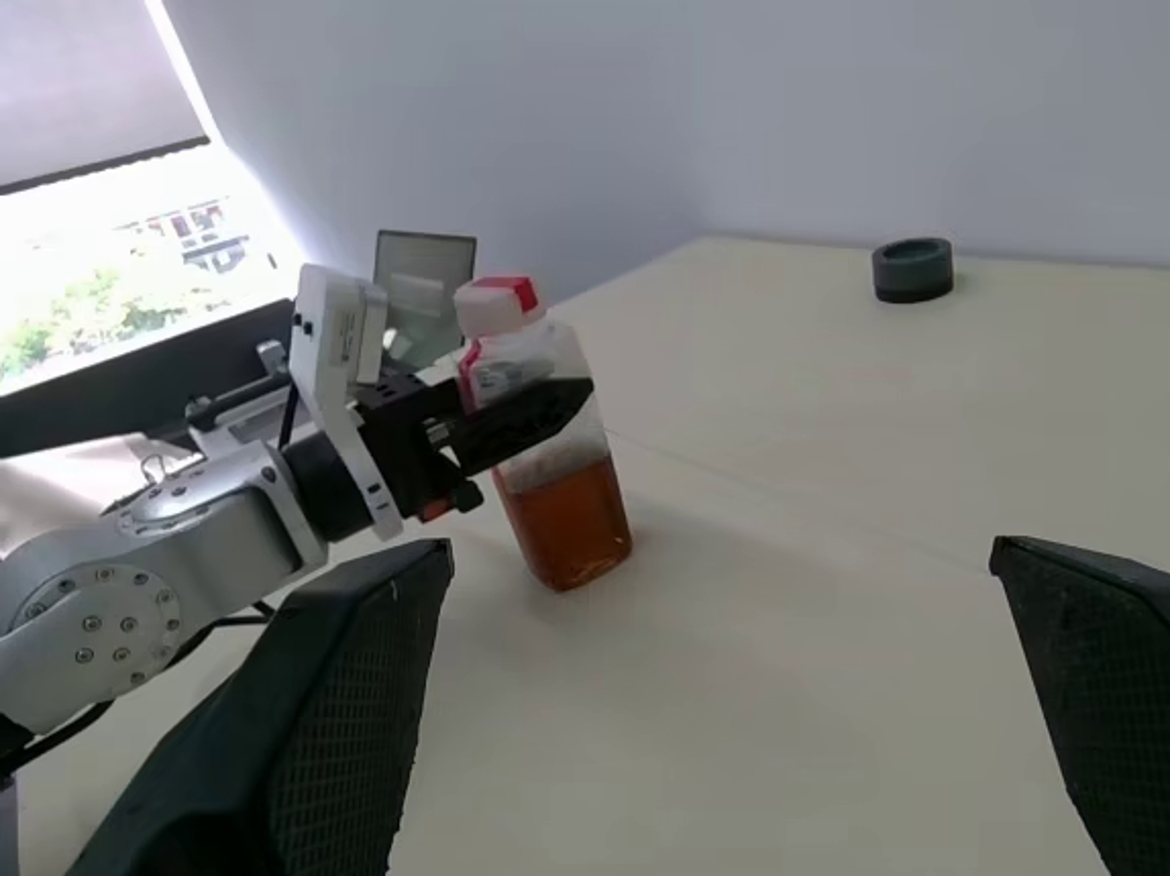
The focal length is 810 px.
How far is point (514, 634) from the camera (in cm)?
40.6
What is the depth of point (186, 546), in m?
0.322
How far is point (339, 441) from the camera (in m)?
0.340
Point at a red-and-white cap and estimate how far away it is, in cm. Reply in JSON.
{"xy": [496, 306], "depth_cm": 37.8}
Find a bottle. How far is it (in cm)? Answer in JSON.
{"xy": [559, 487], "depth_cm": 40.8}
